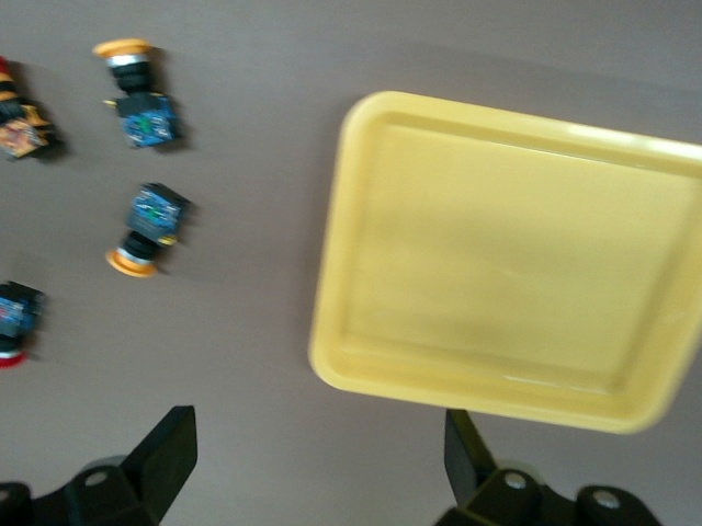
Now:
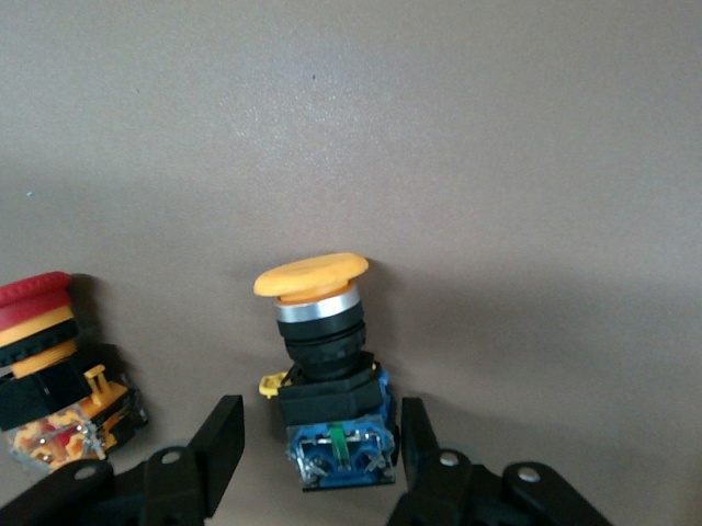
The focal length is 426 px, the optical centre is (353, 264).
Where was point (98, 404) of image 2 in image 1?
[34, 123]
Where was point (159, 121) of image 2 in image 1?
out of view
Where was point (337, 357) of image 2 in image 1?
[137, 84]
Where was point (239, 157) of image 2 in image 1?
out of view
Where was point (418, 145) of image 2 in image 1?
out of view
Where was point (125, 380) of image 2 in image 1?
[48, 119]
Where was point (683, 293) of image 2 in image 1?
[295, 57]
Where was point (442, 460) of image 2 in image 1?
on the gripper
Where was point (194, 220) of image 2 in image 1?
[68, 29]
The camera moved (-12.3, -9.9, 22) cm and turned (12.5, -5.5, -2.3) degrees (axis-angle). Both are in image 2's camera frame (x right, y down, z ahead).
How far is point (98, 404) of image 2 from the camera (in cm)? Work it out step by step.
In image 1: (34, 123)
Lens distortion: small
Corrected for the turn = (34, 123) rotated by (-12.5, 5.5, 2.3) degrees = (110, 216)
Parallax in y = 216 - 404 = -188 px
Pixels from centre = 216 - 264 = -48 px
Depth = (focal length × move down - pixels from centre × move ahead) / parallax = (426 × (-9.9) - (-48) × 22) / (-188) = (-4217.4 - (-1056)) / (-188) = -3161.4 / (-188) = 16.8 cm
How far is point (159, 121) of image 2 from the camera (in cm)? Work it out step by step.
In image 1: out of view, so can't triangulate
Depth by eye ≈ 16.5 cm
